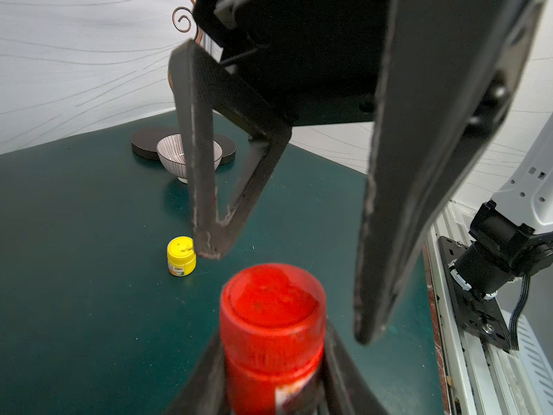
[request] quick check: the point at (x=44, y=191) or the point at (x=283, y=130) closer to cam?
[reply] It's the point at (x=283, y=130).
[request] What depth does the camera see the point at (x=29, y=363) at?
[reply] It's roughly 20.3 cm from the lens.
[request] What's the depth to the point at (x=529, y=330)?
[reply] Roughly 33.9 cm.
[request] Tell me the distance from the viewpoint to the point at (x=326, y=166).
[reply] It's about 60.9 cm away.
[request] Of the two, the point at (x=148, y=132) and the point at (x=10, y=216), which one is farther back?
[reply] the point at (x=148, y=132)
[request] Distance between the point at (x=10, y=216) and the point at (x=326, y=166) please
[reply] Straight line: 57.7 cm.
